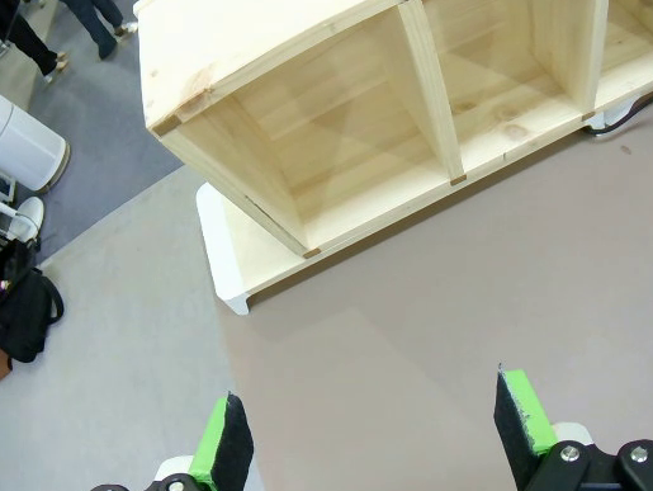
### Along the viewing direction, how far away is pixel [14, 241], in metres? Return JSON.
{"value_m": 2.162}

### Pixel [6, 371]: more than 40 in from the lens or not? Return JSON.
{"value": true}

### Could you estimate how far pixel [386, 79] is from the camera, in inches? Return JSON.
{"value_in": 23.0}

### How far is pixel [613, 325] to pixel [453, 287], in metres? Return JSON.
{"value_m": 0.195}

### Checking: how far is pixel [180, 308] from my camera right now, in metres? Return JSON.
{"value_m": 1.704}

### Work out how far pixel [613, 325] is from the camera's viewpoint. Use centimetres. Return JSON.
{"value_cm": 43.9}

